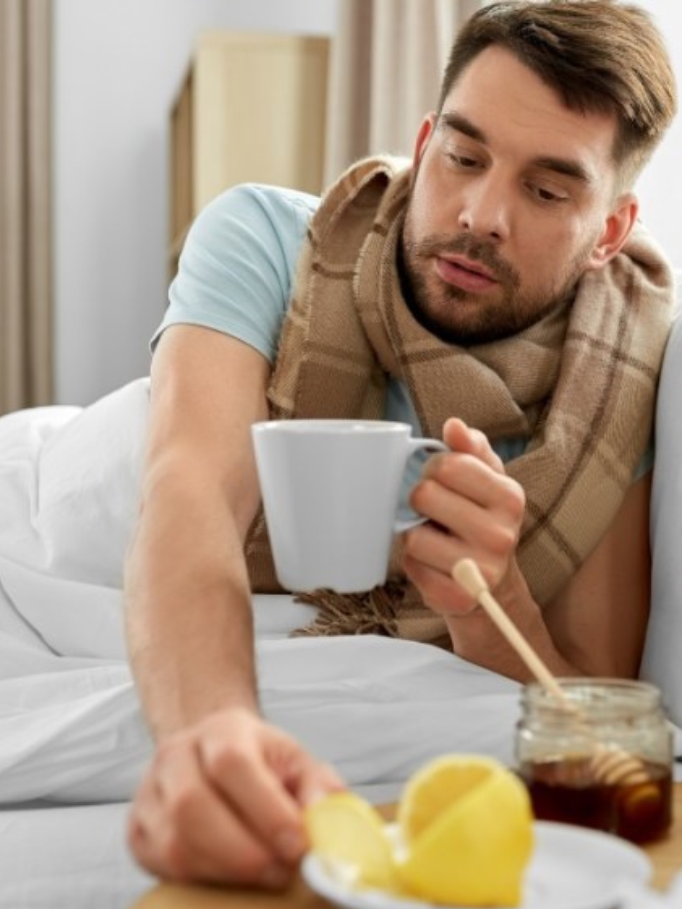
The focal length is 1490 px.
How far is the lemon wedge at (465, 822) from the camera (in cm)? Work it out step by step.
Endpoints: (465, 754), (465, 908)
Physical size ≈ 6.7 cm
Apparent size = 908 - 754 = 154 px
Distance from the camera = focal length * physical size / apparent size = 1490 * 6.7 / 154 = 64.8 cm
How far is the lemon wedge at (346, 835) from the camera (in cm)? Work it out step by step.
Endpoints: (352, 793), (352, 885)
Physical size ≈ 4.2 cm
Apparent size = 885 - 793 = 92 px
Distance from the camera = focal length * physical size / apparent size = 1490 * 4.2 / 92 = 68.0 cm
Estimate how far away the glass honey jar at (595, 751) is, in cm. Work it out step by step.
Endpoints: (632, 680), (632, 842)
Physical size ≈ 9.1 cm
Apparent size = 842 - 680 = 162 px
Distance from the camera = focal length * physical size / apparent size = 1490 * 9.1 / 162 = 83.7 cm
